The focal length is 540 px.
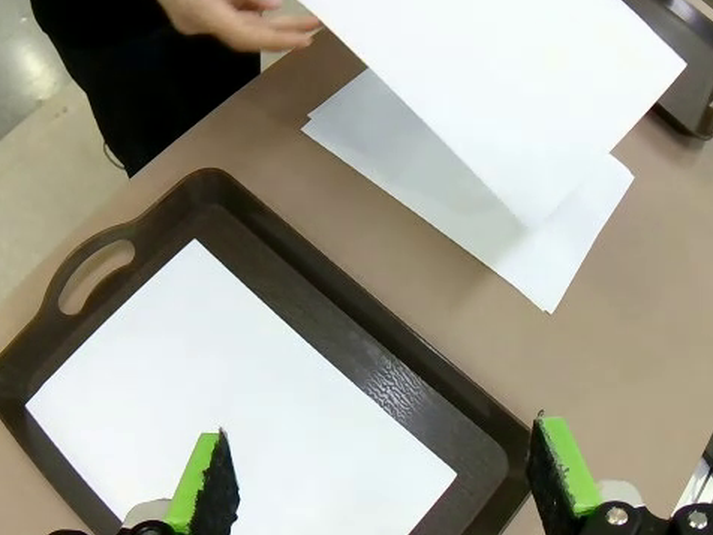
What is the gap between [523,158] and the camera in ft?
1.183

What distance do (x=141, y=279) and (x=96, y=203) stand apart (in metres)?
1.116

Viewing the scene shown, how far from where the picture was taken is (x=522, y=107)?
36.3 cm

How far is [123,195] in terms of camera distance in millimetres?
472

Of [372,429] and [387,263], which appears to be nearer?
[372,429]

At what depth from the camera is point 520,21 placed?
0.368 meters

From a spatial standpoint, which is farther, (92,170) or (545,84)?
(92,170)

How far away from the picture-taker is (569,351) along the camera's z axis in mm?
468

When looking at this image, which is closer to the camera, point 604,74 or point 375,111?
point 604,74

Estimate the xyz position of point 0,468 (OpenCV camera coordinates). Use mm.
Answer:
(-303, 171, 369)

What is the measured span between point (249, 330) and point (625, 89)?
14.07 inches

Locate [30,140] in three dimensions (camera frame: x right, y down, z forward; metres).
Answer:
(-1.012, -0.396, 1.441)

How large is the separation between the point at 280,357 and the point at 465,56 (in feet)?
0.895

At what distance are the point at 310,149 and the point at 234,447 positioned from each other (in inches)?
11.13

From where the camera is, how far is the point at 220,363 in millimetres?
425

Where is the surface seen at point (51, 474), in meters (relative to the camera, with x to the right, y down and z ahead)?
(-0.239, 0.163, 0.357)

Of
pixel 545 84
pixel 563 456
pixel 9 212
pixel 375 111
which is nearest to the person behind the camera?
pixel 563 456

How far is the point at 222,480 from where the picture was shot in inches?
5.03

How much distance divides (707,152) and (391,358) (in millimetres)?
500

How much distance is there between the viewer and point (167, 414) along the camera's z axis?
15.89 inches

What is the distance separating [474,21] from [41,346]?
0.433m

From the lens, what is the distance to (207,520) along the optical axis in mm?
111

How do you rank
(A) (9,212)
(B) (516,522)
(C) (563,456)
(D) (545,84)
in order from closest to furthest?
(C) (563,456)
(D) (545,84)
(B) (516,522)
(A) (9,212)
